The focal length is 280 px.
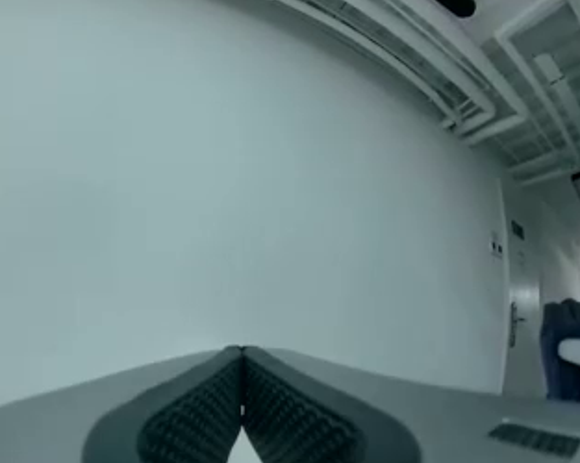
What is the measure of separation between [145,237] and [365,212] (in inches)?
34.31

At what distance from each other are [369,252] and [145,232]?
0.856 metres

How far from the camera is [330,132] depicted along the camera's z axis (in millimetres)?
1175

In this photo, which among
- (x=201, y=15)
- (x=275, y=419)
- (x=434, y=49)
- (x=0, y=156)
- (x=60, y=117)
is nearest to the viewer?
(x=275, y=419)

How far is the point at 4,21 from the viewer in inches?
20.78

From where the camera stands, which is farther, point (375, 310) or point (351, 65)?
point (351, 65)

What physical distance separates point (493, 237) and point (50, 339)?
2445 millimetres

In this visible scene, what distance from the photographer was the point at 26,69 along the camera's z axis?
58.1 cm

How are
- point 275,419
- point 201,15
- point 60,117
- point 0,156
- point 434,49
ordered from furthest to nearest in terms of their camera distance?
1. point 434,49
2. point 201,15
3. point 60,117
4. point 0,156
5. point 275,419

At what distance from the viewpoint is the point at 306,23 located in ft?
4.170

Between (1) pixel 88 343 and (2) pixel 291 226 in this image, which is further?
(2) pixel 291 226

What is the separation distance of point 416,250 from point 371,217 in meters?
0.318

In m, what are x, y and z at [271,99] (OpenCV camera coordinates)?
(-0.062, -0.534, 1.051)

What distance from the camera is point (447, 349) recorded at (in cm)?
134.0

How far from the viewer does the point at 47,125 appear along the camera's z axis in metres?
0.612

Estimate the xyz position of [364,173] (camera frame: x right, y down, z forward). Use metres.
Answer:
(0.332, -0.254, 1.227)

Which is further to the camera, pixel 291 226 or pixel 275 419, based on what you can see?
pixel 291 226

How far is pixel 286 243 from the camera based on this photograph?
962mm

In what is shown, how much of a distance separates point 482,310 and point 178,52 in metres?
2.103

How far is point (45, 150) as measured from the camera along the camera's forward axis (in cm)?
60.4

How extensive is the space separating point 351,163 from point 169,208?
2.583 feet

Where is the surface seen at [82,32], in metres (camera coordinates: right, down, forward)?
(-0.735, -0.738, 0.693)

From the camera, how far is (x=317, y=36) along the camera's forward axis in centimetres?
129.1
